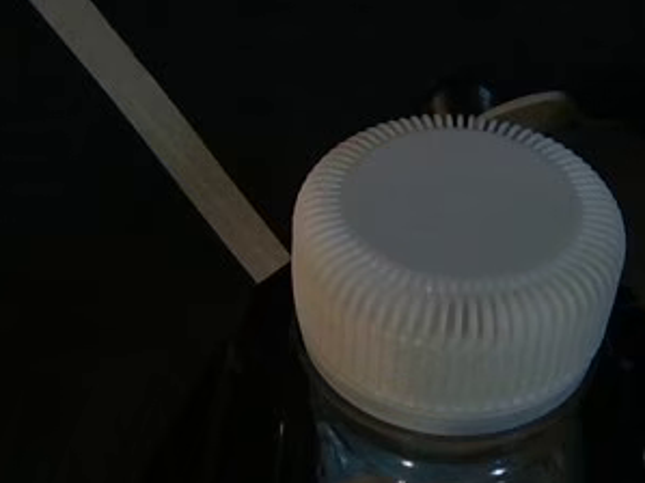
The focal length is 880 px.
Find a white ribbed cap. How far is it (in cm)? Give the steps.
Position in the image: (458, 242)
Endpoints: (292, 276), (618, 276)
Span in pixels = 618 - 292 = 326 px
True span: about 2.8 cm
Distance from the camera = focal length * true span / span in pixels = 880 * 2.8 / 326 = 7.6 cm
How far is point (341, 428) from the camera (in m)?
0.076
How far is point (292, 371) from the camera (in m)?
0.074
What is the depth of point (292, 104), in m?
0.611
